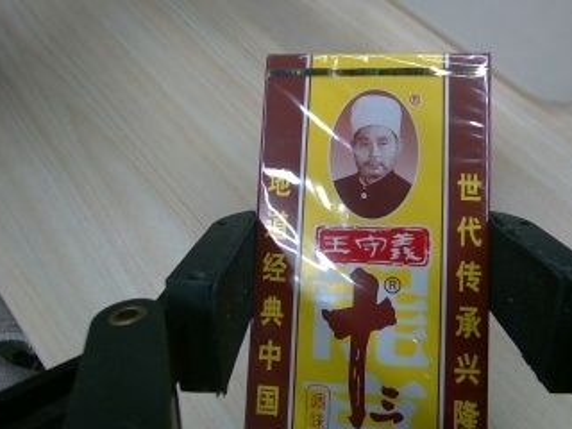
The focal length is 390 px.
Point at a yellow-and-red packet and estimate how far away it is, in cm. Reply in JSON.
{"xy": [369, 335], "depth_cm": 8.2}
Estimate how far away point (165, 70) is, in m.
0.18
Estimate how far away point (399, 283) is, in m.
0.08
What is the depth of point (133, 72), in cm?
18.7
